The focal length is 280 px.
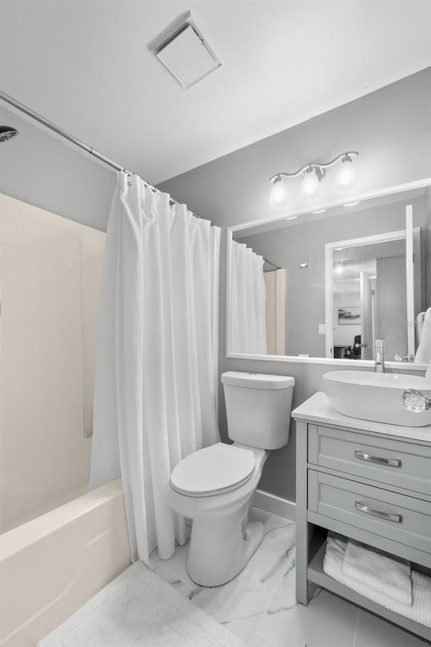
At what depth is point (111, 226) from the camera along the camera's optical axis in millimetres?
1413

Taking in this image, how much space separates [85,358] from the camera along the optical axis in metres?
1.93

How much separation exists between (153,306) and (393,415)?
3.70 ft

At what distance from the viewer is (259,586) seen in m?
1.27

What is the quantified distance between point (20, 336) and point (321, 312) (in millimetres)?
1733

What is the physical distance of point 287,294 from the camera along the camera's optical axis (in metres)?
1.75

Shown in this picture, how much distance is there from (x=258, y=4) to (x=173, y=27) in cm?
36

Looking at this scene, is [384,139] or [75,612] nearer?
[75,612]

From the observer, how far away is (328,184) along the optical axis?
166cm

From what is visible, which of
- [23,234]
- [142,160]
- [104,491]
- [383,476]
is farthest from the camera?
[142,160]

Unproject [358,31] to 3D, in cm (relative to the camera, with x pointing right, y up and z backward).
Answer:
(63, 128, -125)

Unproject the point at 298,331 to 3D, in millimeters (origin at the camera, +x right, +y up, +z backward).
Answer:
(498, -50, -1701)

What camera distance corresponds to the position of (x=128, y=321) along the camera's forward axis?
1.33 metres

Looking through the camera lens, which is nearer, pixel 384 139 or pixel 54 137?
pixel 384 139

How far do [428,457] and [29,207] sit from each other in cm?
225

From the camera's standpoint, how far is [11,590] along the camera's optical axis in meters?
0.95

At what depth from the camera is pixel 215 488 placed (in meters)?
1.18

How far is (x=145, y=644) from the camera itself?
1.04 m

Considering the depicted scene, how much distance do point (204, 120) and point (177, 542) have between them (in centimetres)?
245

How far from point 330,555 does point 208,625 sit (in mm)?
549

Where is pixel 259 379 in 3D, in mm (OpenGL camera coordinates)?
(249, -318, -1605)

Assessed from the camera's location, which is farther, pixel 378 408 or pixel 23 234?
pixel 23 234

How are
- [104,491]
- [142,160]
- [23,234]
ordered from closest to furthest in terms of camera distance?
[104,491] < [23,234] < [142,160]
